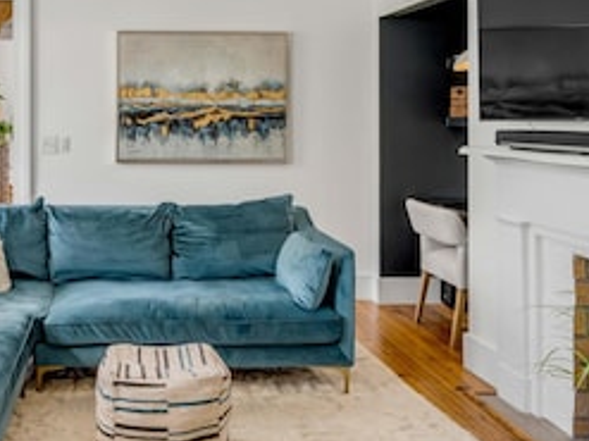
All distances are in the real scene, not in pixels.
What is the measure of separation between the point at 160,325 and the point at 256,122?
6.94ft

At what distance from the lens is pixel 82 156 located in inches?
193

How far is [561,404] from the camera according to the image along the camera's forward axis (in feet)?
11.2

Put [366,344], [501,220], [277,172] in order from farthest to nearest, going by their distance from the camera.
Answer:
[277,172] > [366,344] > [501,220]

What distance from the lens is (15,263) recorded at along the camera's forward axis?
11.9 ft

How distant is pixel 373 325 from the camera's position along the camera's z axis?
4.82m

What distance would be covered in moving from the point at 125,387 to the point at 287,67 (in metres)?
3.04

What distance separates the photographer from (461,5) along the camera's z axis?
4.98 m

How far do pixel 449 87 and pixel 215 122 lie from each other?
156cm

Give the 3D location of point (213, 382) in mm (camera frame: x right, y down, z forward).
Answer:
(-288, 546, 2657)

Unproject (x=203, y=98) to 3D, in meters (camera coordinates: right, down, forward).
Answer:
(-0.60, -0.81, 4.99)

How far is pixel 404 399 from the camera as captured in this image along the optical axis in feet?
11.9

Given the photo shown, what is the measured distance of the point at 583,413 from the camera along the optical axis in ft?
11.0

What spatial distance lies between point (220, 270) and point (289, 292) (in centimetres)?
41

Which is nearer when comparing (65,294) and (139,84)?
(65,294)

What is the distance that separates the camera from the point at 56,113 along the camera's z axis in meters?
4.81

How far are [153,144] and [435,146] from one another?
1866 millimetres

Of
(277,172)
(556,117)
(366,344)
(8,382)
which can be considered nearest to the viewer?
(8,382)

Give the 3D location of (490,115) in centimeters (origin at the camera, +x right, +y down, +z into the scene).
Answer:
(84, -48, 361)

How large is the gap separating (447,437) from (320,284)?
743 mm

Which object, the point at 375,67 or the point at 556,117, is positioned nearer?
the point at 556,117

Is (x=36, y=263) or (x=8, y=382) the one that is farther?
(x=36, y=263)

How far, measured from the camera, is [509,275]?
12.2ft
